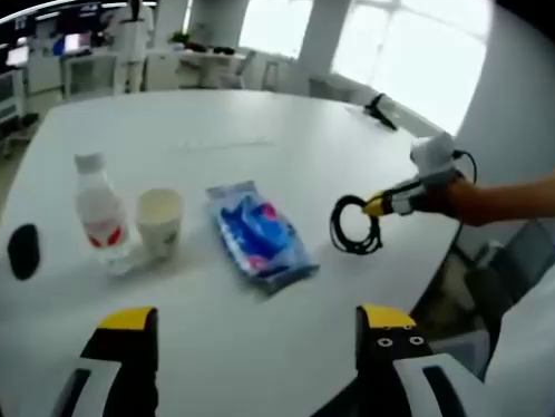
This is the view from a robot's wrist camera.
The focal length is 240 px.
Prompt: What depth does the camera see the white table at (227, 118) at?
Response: 775mm

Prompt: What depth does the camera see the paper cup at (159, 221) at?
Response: 263mm

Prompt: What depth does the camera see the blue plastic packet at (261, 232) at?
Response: 347mm

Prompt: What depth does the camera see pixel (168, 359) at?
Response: 204mm

